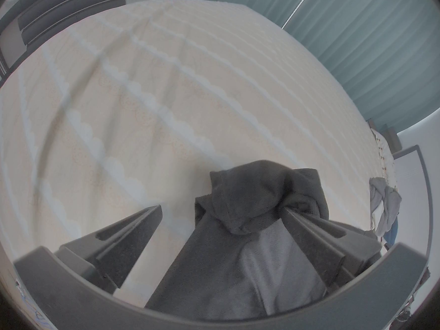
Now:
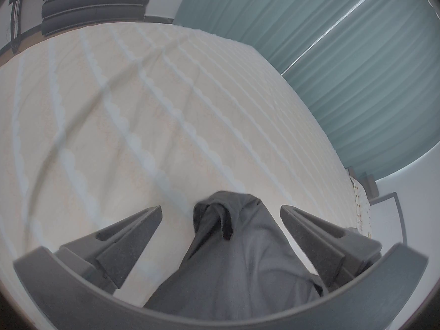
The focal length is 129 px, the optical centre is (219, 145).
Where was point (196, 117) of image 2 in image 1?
[192, 60]
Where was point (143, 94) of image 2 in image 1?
[138, 52]
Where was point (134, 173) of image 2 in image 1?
[137, 111]
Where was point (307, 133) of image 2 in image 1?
[319, 78]
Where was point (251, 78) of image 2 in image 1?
[247, 29]
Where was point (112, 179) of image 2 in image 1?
[116, 120]
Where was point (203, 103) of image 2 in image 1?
[198, 50]
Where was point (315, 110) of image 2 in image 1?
[325, 61]
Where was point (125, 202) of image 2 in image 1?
[130, 138]
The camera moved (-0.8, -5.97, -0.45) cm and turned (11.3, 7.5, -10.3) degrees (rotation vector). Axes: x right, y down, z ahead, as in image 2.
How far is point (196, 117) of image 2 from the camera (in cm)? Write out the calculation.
In image 1: (192, 60)
Lens distortion: too large to triangulate
Estimated depth: about 20.5 cm
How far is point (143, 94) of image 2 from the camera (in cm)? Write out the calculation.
In image 1: (138, 52)
Lens distortion: too large to triangulate
Estimated depth: about 16.9 cm
